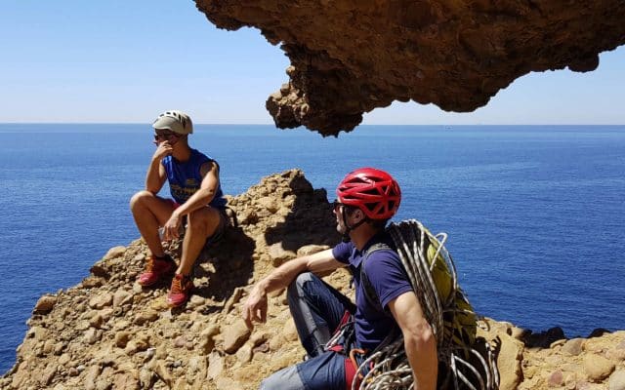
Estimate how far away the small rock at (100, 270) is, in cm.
892.2
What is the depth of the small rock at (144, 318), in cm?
710.9
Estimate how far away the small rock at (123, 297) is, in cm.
773.8
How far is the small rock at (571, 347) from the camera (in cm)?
466.8
